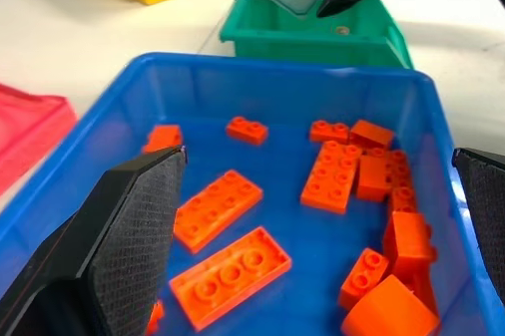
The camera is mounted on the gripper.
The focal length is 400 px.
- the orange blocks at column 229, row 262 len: 6 cm
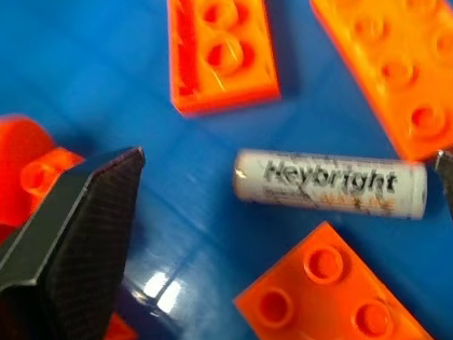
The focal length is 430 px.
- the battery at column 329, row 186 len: 5 cm
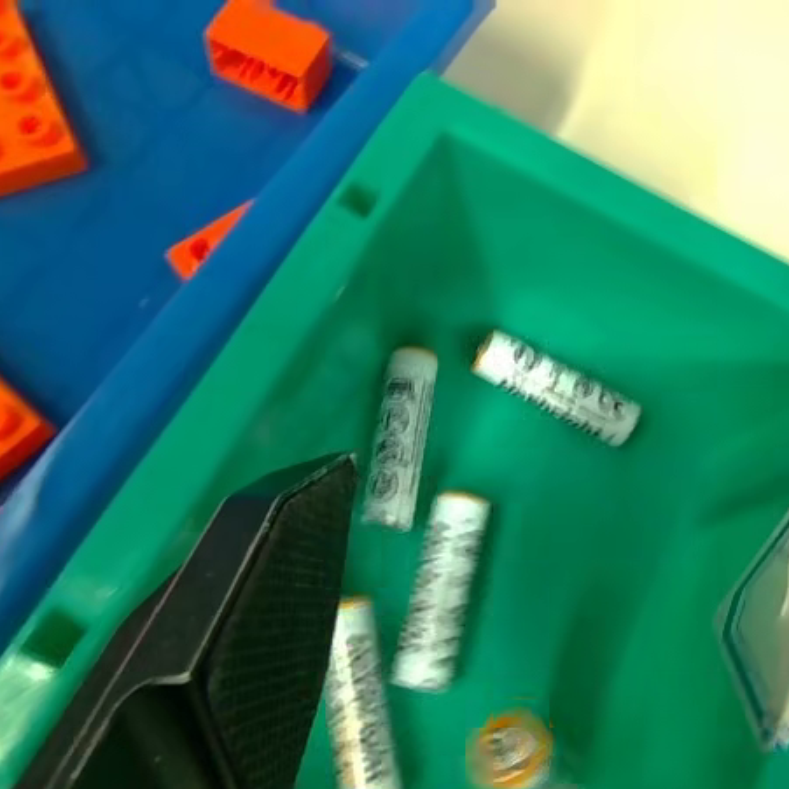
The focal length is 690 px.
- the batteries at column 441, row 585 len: 5 cm
